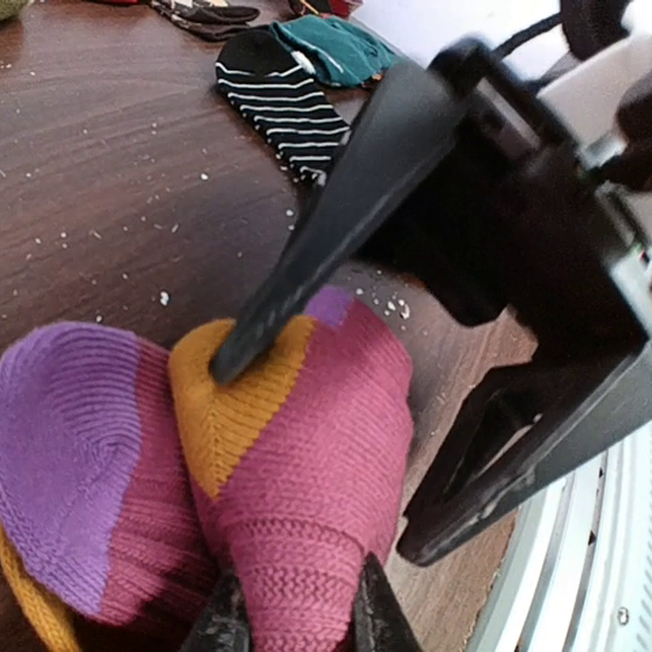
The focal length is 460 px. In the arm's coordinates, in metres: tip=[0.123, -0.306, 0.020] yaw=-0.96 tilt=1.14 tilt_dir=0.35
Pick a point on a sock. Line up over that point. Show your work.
Sock: at (295, 448)
Where the gripper would land: (301, 573)
Offset right in the image ≈ -0.013 m
Offset up in the image ≈ 0.020 m
Image right, in the arm's axes = (cos(yaw), sin(yaw)) = (cos(-0.96), sin(-0.96)) = (0.574, -0.819)
Image up, in the arm's axes = (-sin(yaw), cos(yaw)) = (0.819, 0.574)
Move = offset right × image right + offset up × image up = -0.013 × (0.574, -0.819) + 0.020 × (0.819, 0.574) = (0.009, 0.022) m
Goal = tip + move = (0.123, -0.306) + (0.009, 0.022) = (0.132, -0.284) m
Length of the move = √(0.009² + 0.022²) = 0.024 m
Lined up to begin with (within 0.02 m)? 0.024 ≥ 0.02, so no
